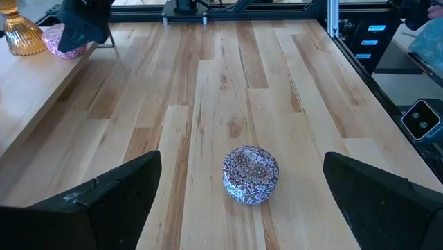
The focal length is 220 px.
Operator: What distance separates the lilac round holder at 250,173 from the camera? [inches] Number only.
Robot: 9.5
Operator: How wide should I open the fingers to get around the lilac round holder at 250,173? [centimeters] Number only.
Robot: 6.2
